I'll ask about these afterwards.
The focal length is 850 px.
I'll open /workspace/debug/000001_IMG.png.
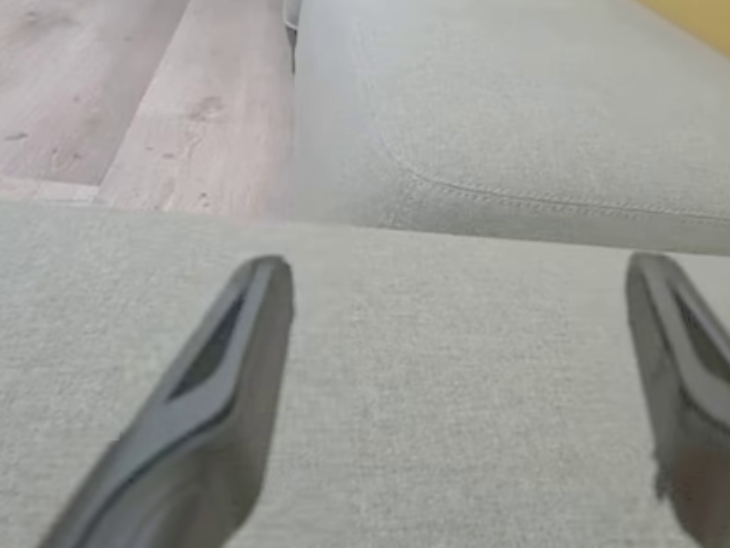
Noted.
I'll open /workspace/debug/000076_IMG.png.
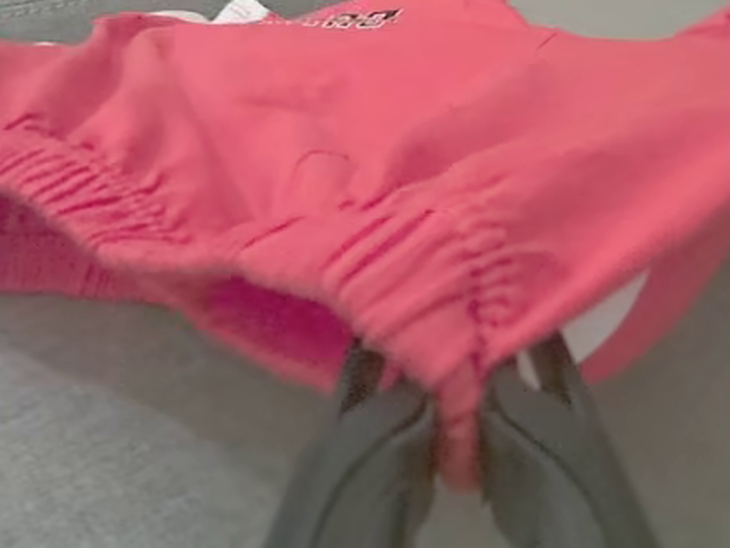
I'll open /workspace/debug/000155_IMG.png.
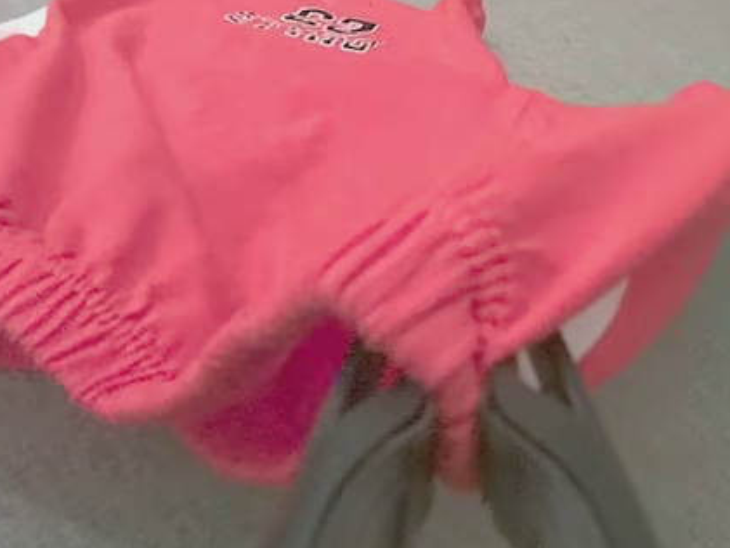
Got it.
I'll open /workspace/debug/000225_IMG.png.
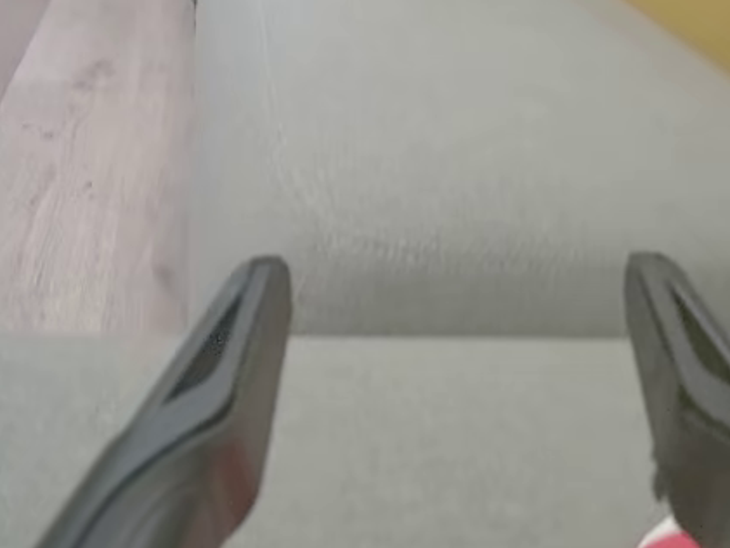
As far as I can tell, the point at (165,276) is 0.98m from the camera.
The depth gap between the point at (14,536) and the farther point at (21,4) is 1.37m.
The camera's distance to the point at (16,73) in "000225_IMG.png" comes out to 1.36m.
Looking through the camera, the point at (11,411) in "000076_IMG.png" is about 0.20m away.
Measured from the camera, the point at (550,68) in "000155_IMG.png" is 0.40m away.
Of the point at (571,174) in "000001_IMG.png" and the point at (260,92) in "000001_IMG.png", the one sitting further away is the point at (260,92) in "000001_IMG.png".
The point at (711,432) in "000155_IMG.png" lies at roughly 0.26m from the camera.
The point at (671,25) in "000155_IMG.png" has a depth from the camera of 0.49m.
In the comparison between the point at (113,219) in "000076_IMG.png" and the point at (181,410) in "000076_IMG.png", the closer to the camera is the point at (113,219) in "000076_IMG.png".
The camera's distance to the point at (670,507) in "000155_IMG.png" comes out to 0.23m.
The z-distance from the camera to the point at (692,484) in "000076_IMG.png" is 0.20m.
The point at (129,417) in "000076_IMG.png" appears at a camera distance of 0.20m.
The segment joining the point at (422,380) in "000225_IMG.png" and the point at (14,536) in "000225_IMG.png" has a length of 0.15m.
